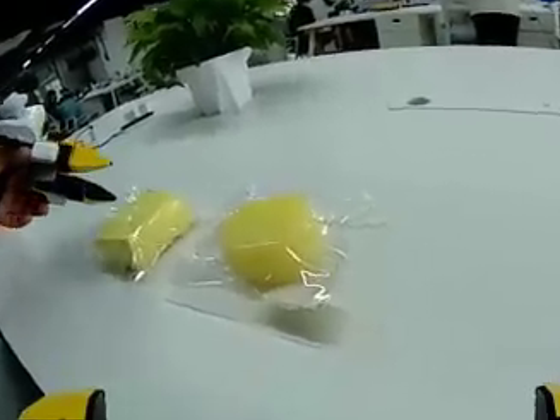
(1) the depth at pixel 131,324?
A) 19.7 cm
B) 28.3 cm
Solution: B
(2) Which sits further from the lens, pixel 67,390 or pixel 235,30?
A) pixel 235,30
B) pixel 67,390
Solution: A
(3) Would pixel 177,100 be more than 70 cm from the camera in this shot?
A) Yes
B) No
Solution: A
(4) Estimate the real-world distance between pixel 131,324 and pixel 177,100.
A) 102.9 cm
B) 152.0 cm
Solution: A
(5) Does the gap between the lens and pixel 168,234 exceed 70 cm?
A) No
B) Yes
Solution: A
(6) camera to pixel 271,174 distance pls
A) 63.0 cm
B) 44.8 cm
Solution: B
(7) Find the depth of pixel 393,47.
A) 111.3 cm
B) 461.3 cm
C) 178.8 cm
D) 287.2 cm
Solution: D
